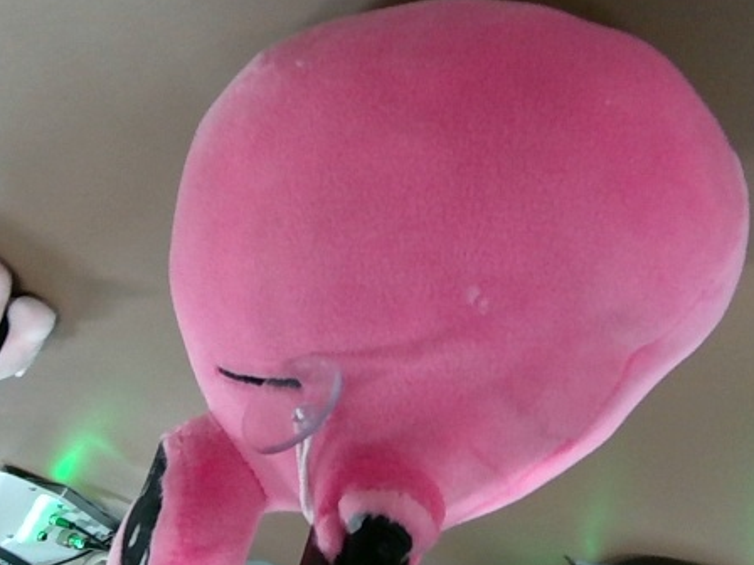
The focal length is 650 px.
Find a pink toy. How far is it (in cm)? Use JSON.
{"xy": [472, 204], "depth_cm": 15.6}
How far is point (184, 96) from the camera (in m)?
0.299
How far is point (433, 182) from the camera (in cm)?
15.6
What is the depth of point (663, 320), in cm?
16.6
